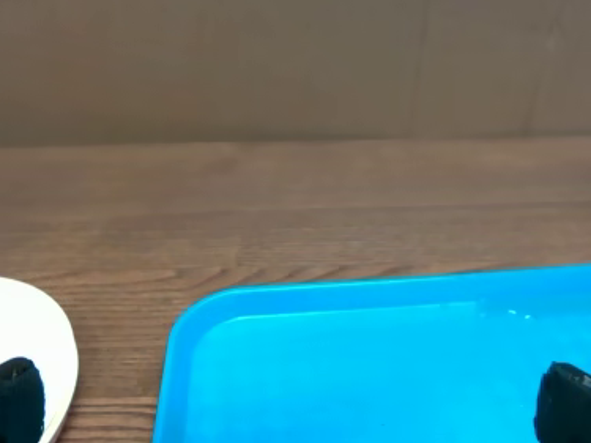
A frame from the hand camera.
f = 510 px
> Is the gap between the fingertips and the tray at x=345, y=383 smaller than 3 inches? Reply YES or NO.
NO
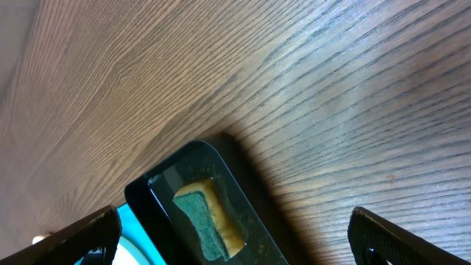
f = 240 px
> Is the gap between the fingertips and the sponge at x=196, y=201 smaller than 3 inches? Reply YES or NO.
NO
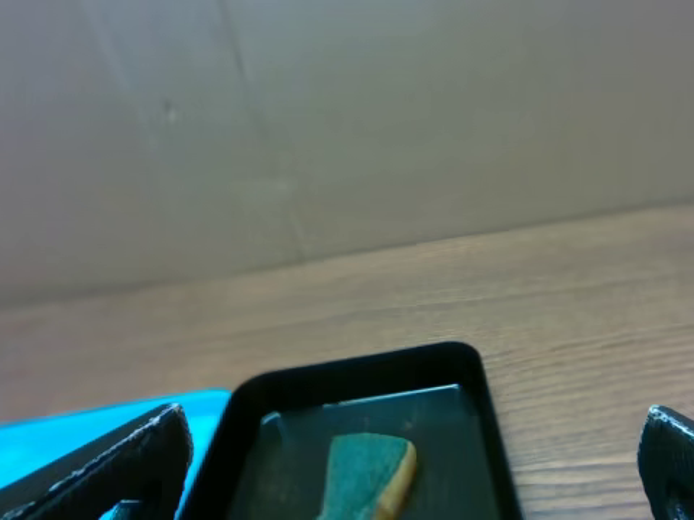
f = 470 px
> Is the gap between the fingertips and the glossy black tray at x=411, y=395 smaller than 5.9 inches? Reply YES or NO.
NO
